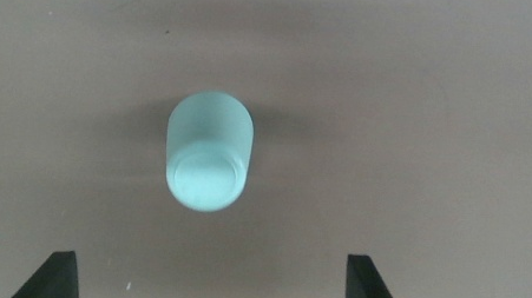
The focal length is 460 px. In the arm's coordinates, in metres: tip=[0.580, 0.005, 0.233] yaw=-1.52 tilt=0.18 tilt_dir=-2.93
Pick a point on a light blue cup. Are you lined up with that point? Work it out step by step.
Light blue cup: pixel (211, 130)
Where the gripper would land: (223, 89)
Error right in the picture: about -0.009 m
Error up in the picture: about -0.012 m
Picture right, in the arm's axes = (cos(yaw), sin(yaw)) = (cos(-1.52), sin(-1.52)) = (0.051, -0.999)
Picture up, in the arm's axes = (-sin(yaw), cos(yaw)) = (0.999, 0.051)
Move = error right * picture right + error up * picture up = -0.009 * (0.051, -0.999) + (-0.012) * (0.999, 0.051) = (-0.012, 0.008) m
Target = tip + move = (0.580, 0.005) + (-0.012, 0.008) = (0.568, 0.013) m
Length of the move = sqrt((-0.012)^2 + 0.008^2) = 0.014 m
Lined up (within 0.02 m)? 0.014 < 0.02, so yes
